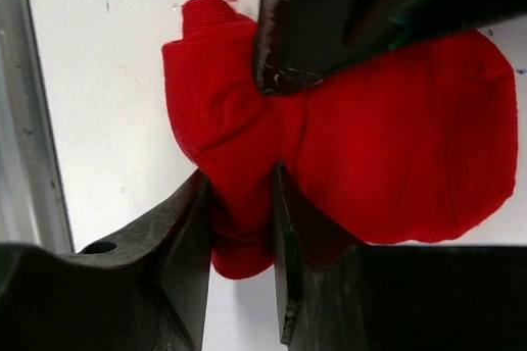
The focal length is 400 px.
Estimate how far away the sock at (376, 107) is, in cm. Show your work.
Physical size: about 10.9 cm
Endpoints: (179, 145), (515, 82)
Size in the image = sqrt((515 - 179)^2 + (145 - 82)^2) = 342 px
Depth = focal length * physical size / size in the image = 400 * 10.9 / 342 = 12.7 cm
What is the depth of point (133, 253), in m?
0.070
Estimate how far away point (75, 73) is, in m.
0.163
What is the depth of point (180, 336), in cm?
7.7
